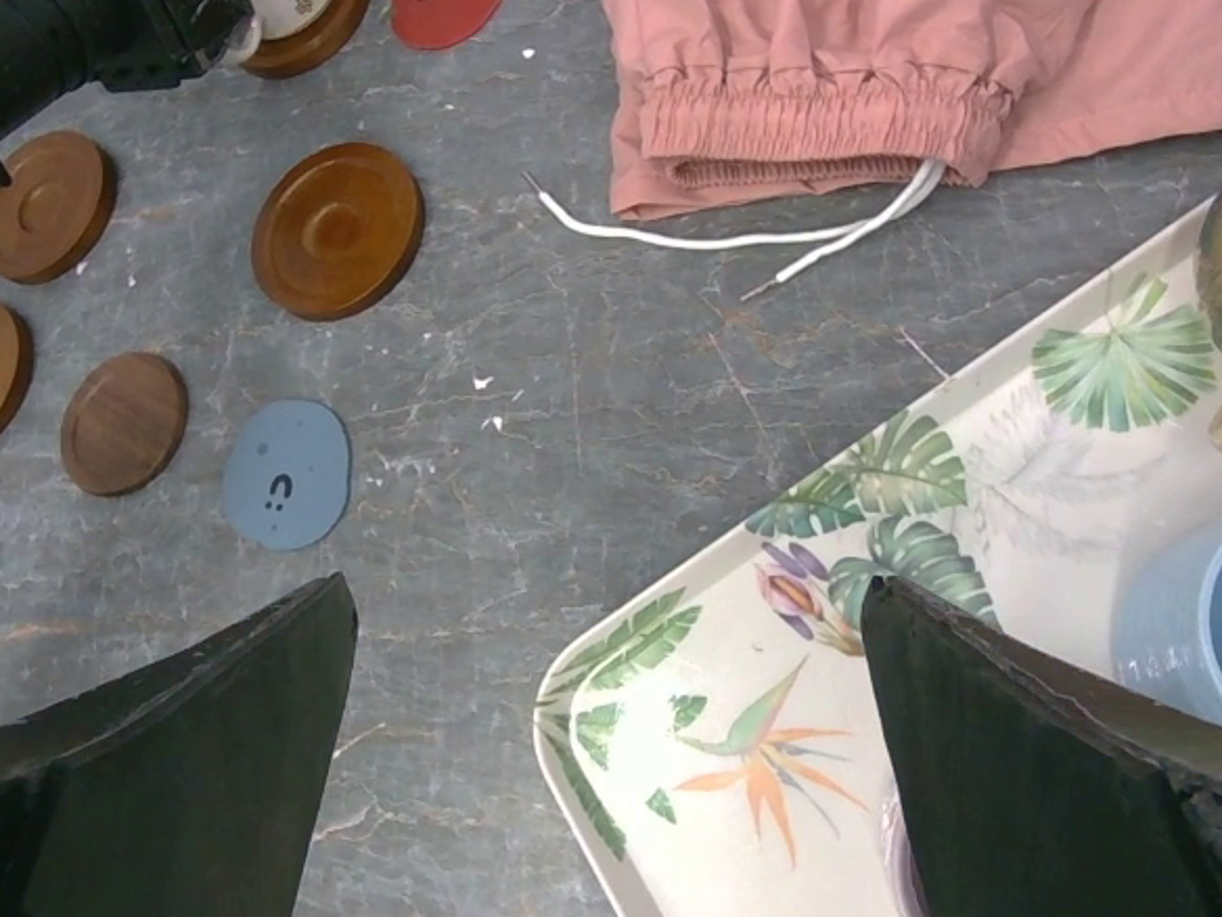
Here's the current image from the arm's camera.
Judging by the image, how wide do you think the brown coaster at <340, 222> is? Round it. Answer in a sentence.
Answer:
I'd estimate 11 centimeters.
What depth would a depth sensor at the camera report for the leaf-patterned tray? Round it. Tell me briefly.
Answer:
Looks like 38 centimeters.
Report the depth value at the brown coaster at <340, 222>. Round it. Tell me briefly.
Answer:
Close to 52 centimeters.
